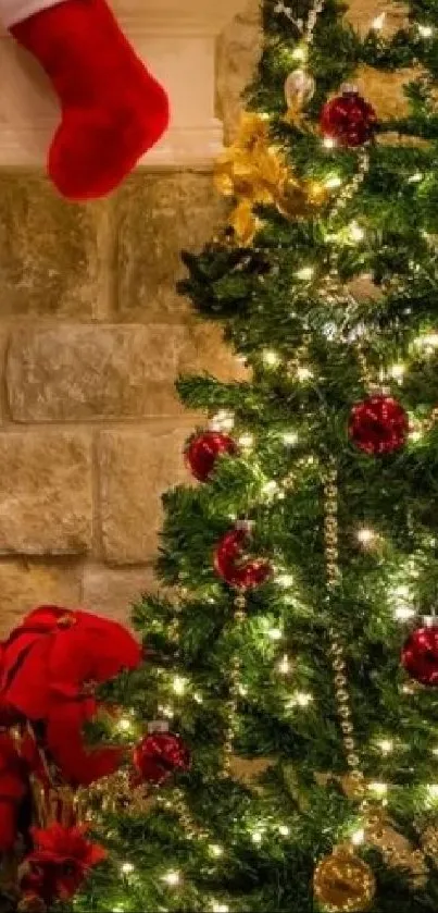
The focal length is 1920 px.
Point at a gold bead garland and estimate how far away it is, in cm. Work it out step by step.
Pixel: (334, 637)
Opposite edges: (330, 457), (360, 790)
Apparent span = √((360 − 330)² + (790 − 457)²) = 334 px
True span ≈ 37.0 cm
Distance from the camera = focal length × true span ÷ apparent span = 1920 × 37.0 ÷ 334 = 212.7 cm
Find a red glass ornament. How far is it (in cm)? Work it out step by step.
Pixel: (378, 426)
Opposite edges: (349, 424), (408, 426)
Apparent span = √((408 − 349)² + (426 − 424)²) = 59 px
True span ≈ 6.2 cm
Distance from the camera = focal length × true span ÷ apparent span = 1920 × 6.2 ÷ 59 = 201.8 cm
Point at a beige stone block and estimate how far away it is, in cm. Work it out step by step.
Pixel: (94, 372)
Opposite edges: (7, 379), (178, 366)
Apparent span = √((178 − 7)² + (379 − 366)²) = 171 px
True span ≈ 24.2 cm
Distance from the camera = focal length × true span ÷ apparent span = 1920 × 24.2 ÷ 171 = 271.7 cm
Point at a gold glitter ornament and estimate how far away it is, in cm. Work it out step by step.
Pixel: (298, 95)
Opposite edges: (291, 125), (303, 70)
Apparent span = √((303 − 291)² + (125 − 70)²) = 56 px
True span ≈ 6.6 cm
Distance from the camera = focal length × true span ÷ apparent span = 1920 × 6.6 ÷ 56 = 226.3 cm
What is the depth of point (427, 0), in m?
2.196
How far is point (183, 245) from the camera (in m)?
2.691
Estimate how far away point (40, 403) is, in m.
2.696
